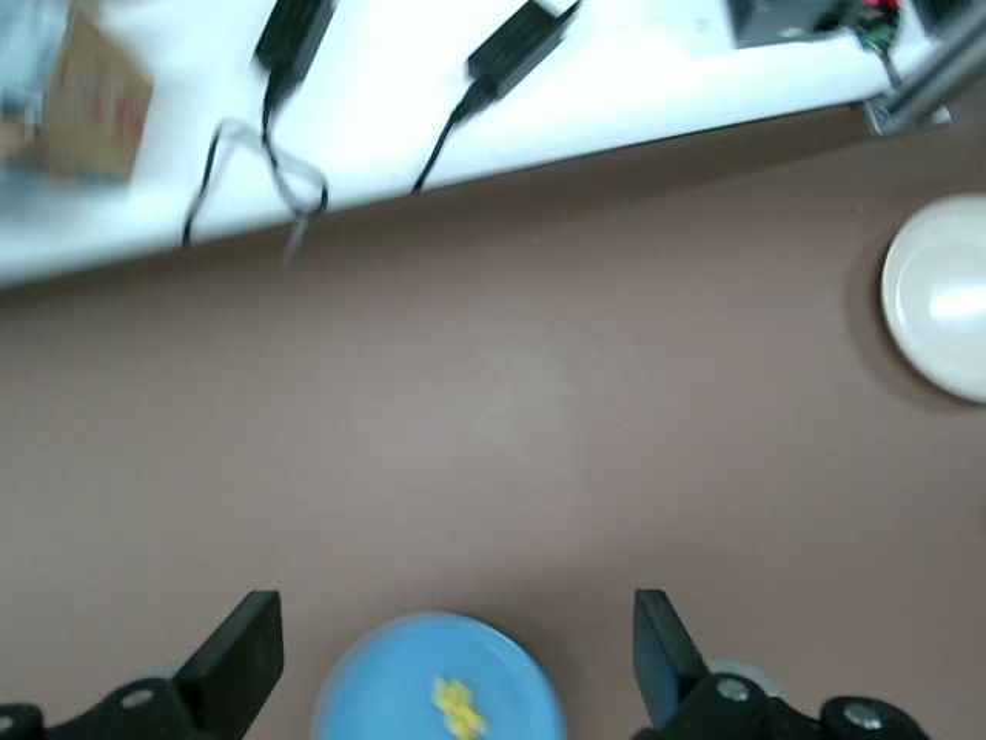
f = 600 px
Vertical misalignment, gripper frame, to the blue plate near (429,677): how much and which way? [cm] Round it. down: 22
does the gripper need to shift left to line up with the blue plate yep
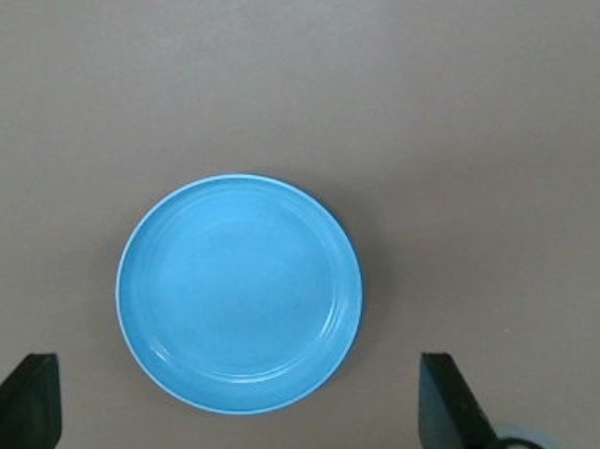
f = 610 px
does the gripper need to shift left to line up with the blue plate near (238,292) yep
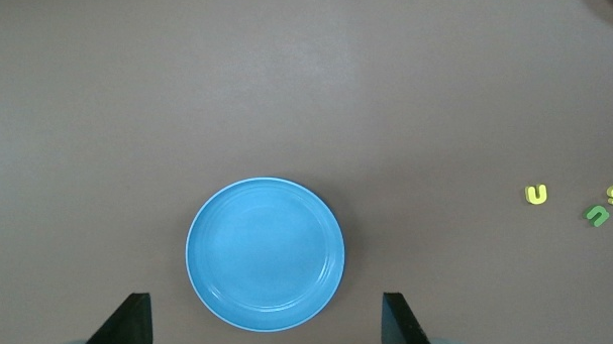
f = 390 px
does the gripper need to shift left to line up with the blue plate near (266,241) yep
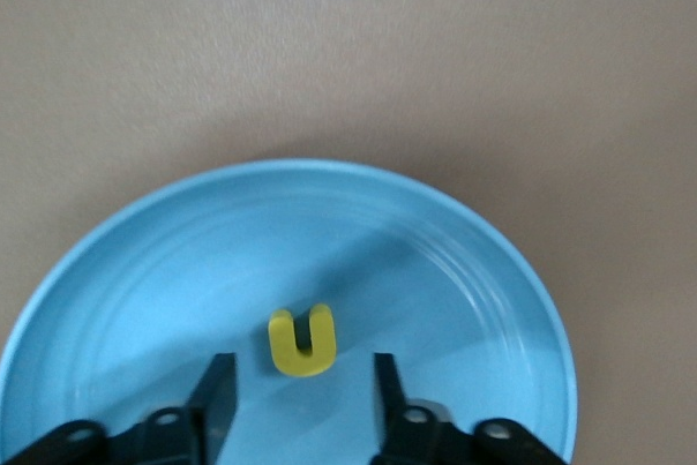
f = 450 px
does the gripper need to shift left to line up with the blue plate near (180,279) yep
